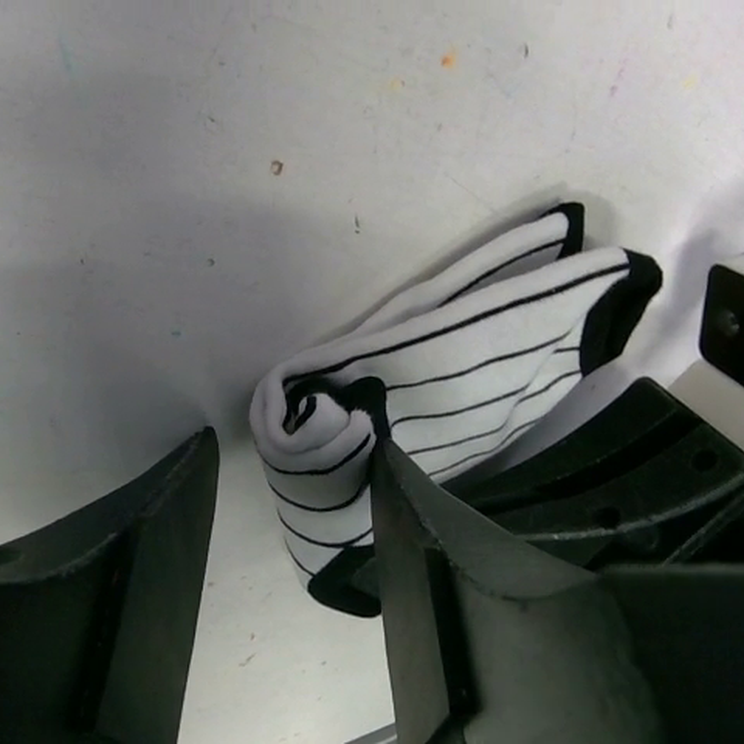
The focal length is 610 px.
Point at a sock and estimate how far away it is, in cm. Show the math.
Location: (468, 355)
Endpoints: (284, 534), (583, 215)
Apparent size = √((583 - 284)² + (534 - 215)²) = 437 px
Physical size ≈ 12.4 cm
Distance from the camera = focal length × physical size / apparent size = 610 × 12.4 / 437 = 17.3 cm
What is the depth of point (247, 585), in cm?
19.7
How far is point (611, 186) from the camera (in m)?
0.18
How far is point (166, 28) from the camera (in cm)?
9.7
